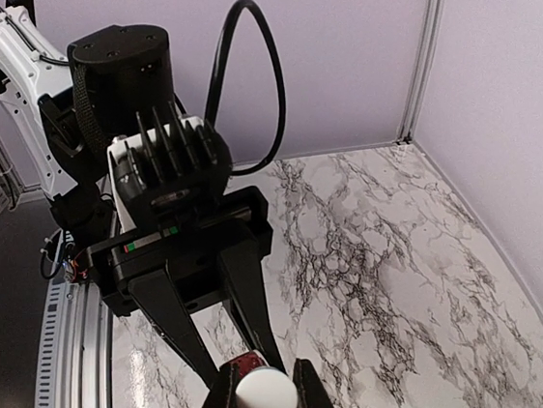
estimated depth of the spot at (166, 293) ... 14.0 cm
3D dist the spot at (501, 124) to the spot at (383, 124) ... 33.8 cm
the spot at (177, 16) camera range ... 53.5 cm
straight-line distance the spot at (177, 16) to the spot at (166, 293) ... 56.7 cm
